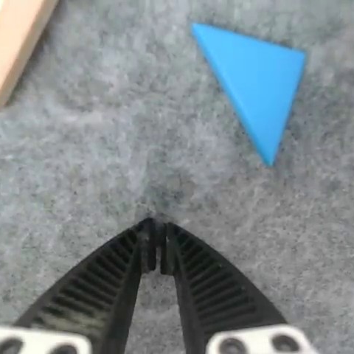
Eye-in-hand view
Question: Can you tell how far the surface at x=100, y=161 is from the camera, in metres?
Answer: 0.110 metres.

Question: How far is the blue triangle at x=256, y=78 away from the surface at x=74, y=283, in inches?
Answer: 3.0 inches.

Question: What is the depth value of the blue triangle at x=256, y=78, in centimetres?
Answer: 9.7 centimetres.

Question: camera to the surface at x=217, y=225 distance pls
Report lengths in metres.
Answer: 0.119 metres.

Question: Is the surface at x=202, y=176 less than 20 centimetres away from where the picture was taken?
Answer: Yep.

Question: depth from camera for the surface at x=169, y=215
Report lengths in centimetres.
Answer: 11.7 centimetres.

